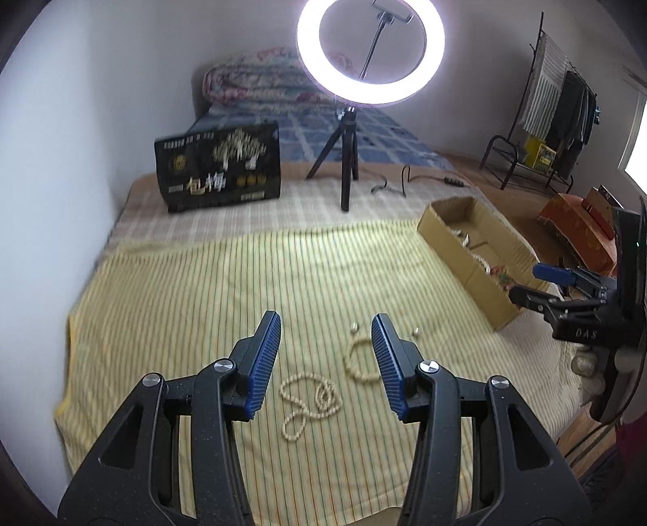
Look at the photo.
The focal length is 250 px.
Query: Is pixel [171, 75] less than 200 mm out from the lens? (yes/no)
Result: no
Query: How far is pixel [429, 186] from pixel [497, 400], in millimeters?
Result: Approximately 644 mm.
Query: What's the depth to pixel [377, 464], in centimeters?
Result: Depth: 18.9 cm.
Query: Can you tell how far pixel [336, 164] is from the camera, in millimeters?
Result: About 614 mm.
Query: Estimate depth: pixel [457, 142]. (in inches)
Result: Its depth is about 70.5 in.
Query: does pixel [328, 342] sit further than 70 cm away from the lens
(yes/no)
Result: no
